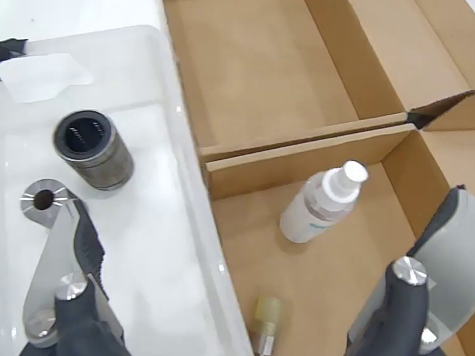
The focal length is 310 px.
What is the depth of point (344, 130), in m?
0.286
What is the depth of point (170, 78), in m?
0.253
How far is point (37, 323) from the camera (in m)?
0.081
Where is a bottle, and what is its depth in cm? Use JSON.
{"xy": [328, 196], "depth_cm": 20.7}
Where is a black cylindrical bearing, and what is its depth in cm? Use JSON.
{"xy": [86, 139], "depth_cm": 28.7}
